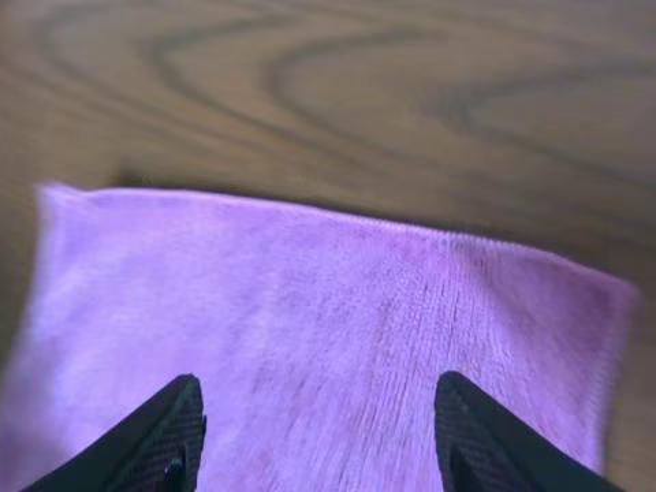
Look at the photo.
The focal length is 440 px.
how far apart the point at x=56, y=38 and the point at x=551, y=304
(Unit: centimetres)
About 37.3 cm
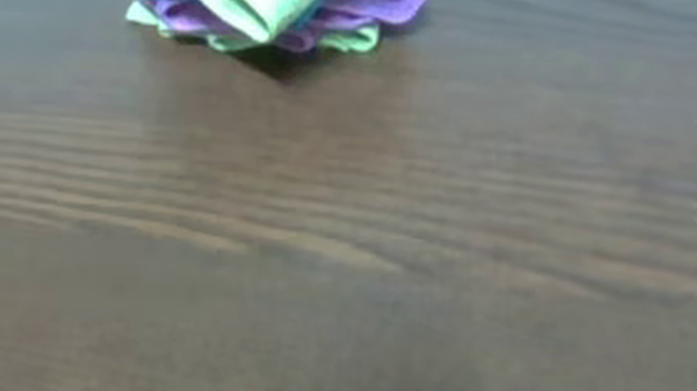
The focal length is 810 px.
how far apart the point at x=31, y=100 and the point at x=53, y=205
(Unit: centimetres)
About 9.1 cm
